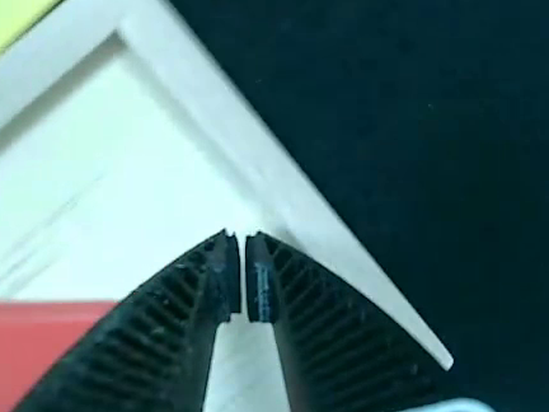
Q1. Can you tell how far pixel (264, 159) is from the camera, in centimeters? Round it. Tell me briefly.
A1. The depth of pixel (264, 159) is 14 cm.

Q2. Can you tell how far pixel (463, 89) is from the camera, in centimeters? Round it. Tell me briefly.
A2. The depth of pixel (463, 89) is 14 cm.

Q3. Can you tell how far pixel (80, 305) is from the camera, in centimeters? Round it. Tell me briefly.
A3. The depth of pixel (80, 305) is 14 cm.

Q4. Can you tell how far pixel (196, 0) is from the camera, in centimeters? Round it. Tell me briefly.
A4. The depth of pixel (196, 0) is 13 cm.

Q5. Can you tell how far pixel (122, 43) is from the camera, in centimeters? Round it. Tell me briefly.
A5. The depth of pixel (122, 43) is 12 cm.

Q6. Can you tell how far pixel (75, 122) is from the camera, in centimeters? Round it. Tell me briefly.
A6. The depth of pixel (75, 122) is 13 cm.

